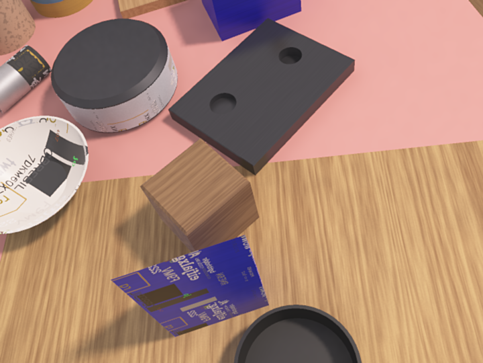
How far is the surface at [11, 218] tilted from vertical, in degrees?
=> 53°.
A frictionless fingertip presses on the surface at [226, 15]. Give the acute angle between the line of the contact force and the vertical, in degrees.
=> 90°.
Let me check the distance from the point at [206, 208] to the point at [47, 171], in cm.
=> 14.2cm.
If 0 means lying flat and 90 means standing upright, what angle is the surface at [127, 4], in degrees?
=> 0°.
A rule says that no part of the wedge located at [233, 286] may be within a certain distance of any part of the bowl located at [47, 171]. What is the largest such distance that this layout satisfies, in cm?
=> 7.7cm.
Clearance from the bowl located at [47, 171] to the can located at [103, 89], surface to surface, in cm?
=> 0.9cm.
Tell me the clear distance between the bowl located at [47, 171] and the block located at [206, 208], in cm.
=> 5.0cm.
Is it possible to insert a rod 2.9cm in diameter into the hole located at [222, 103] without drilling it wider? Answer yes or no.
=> No.
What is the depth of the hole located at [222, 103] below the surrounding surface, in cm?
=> 0.5cm.
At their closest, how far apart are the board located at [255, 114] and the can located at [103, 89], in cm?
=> 0.9cm.
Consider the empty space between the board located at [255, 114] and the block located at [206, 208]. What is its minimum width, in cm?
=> 1.7cm.
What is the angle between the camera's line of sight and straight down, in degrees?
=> 32°.
